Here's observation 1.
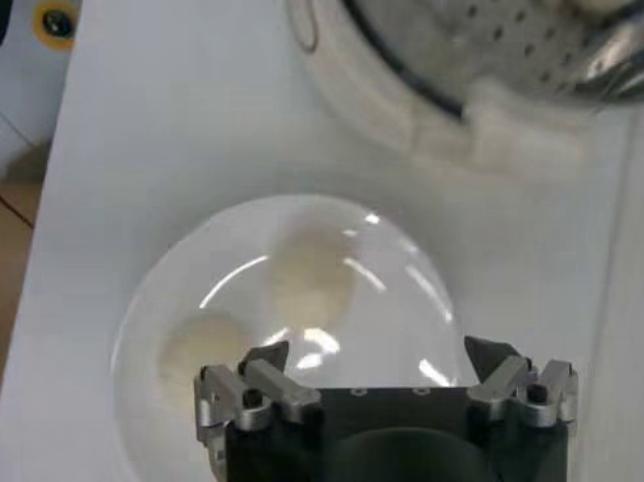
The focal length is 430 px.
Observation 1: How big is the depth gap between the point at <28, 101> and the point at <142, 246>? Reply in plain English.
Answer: About 43.1 cm.
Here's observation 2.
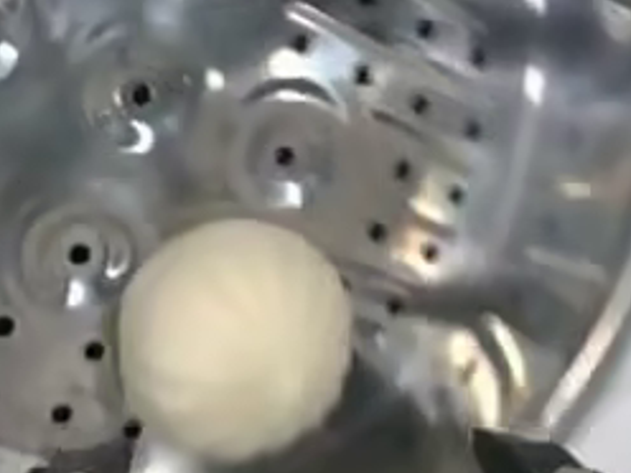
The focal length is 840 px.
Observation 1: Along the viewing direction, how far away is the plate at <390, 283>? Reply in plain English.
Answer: Somewhere near 41.8 cm.
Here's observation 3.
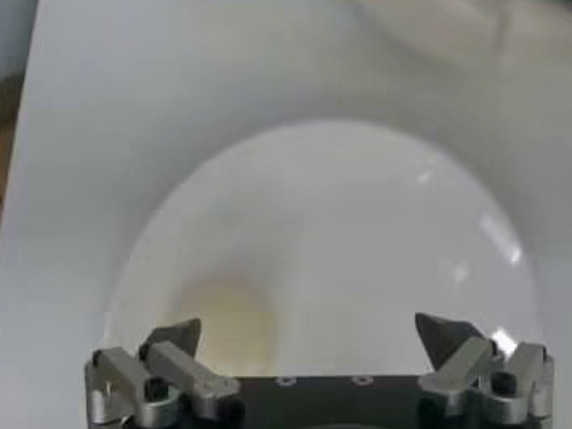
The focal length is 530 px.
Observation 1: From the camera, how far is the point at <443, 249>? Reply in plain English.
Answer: Roughly 44.5 cm.
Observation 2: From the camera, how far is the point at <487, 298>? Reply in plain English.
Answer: About 29.0 cm.
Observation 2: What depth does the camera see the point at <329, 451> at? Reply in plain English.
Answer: 27.4 cm, roughly.
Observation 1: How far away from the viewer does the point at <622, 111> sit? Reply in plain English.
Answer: 49.8 cm, roughly.
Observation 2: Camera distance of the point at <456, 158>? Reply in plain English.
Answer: I'd estimate 29.1 cm.
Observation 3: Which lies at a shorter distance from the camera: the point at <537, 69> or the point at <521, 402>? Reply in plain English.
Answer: The point at <521, 402>, I think.
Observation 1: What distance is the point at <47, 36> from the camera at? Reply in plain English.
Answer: Depth: 80.4 cm.
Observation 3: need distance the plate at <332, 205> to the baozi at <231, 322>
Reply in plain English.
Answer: The distance is about 10.7 cm.
